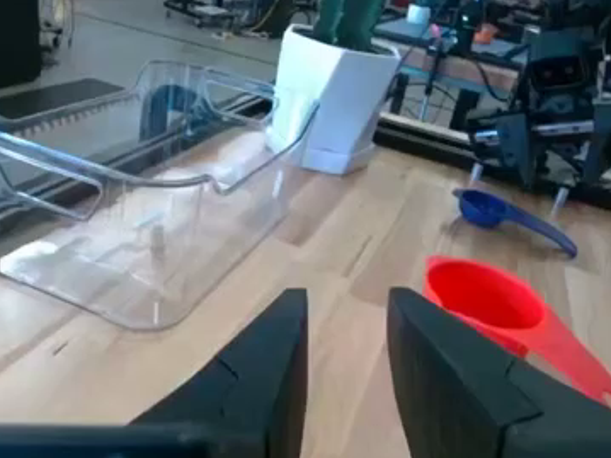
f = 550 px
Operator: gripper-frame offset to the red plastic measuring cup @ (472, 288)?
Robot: You'd move 10.9 cm to the right, 12.3 cm down and 25.4 cm forward.
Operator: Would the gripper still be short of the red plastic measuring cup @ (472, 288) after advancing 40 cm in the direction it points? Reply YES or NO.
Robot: NO.
